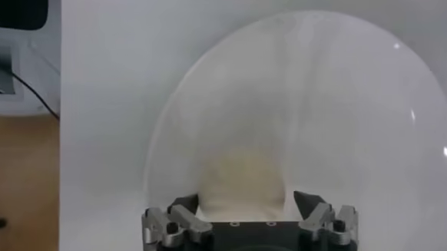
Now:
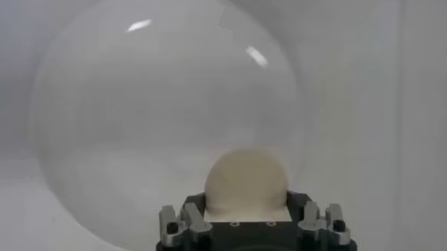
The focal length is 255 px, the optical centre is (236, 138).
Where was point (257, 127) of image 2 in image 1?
[401, 186]
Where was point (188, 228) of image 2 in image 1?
on the gripper
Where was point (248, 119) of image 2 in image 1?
[390, 176]
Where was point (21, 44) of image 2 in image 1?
[138, 85]
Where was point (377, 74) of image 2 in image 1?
out of view
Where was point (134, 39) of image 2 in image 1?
[265, 78]
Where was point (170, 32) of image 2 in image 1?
[307, 69]
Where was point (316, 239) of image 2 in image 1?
on the gripper
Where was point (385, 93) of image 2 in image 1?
out of view
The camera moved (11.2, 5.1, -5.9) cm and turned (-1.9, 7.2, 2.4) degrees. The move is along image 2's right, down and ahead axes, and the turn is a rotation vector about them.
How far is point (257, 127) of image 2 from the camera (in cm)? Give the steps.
In image 1: (401, 186)
Lens distortion: small
Corrected for the turn = (401, 186) rotated by (1.9, -7.2, -2.4) degrees = (360, 169)
Shift in x = 360 - 257 = 103 px
Pixels from centre = 360 - 236 = 124 px
Depth = (focal length * move right - pixels from centre * move ahead) / shift = (255 * 11.2 - 124 * (-5.9)) / 103 = (2856 - (-731.6)) / 103 = 3587.6 / 103 = 34.8 cm
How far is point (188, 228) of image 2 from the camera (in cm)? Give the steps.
In image 1: it moves with the camera, so can't triangulate
Depth: about 15.7 cm
